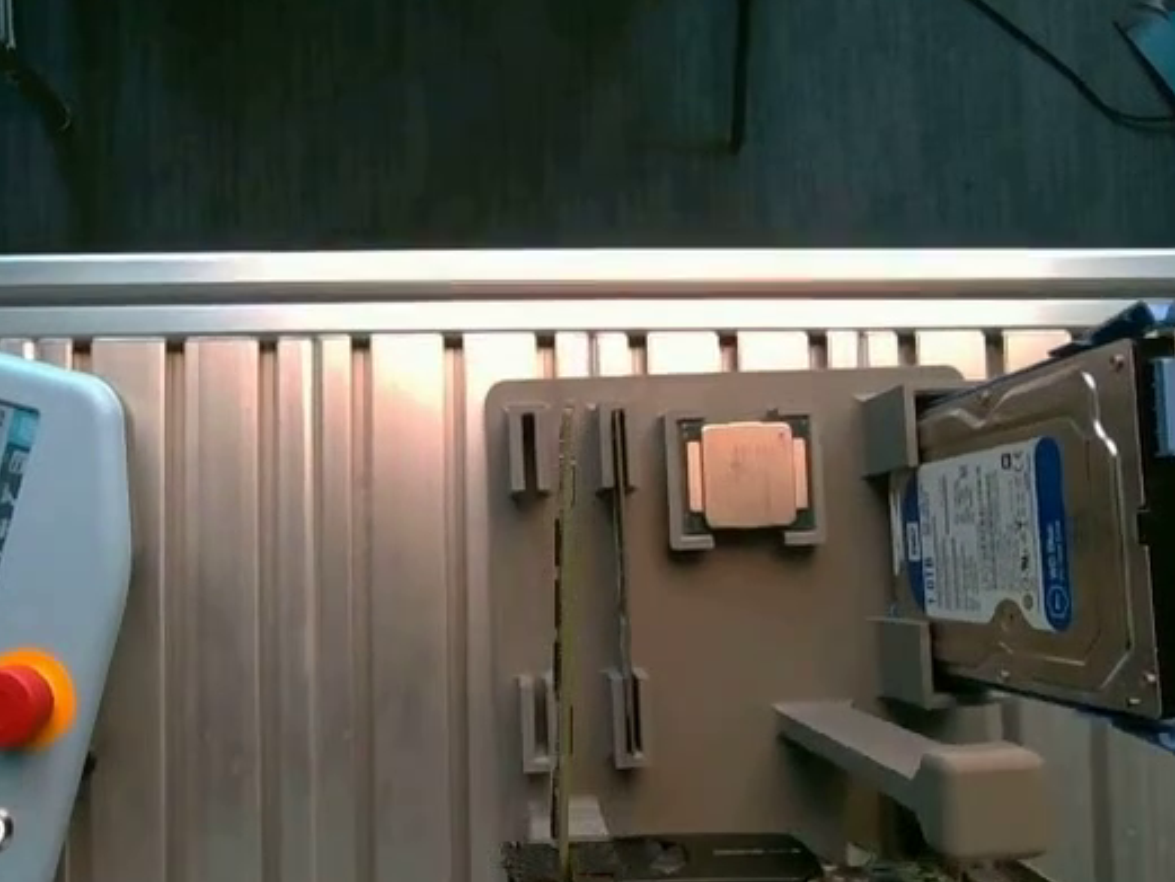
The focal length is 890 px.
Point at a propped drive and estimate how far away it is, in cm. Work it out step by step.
Position in the image: (1056, 510)
Opposite edges: (1058, 357), (1066, 700)
Size in pixels = sqrt((1066 - 1058)^2 + (700 - 357)^2) = 343 px
True size ≈ 10.2 cm
Distance from the camera = focal length * true size / size in pixels = 890 * 10.2 / 343 = 26.5 cm
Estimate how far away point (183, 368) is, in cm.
38.5
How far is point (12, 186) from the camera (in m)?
1.214
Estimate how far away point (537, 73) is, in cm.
126.1
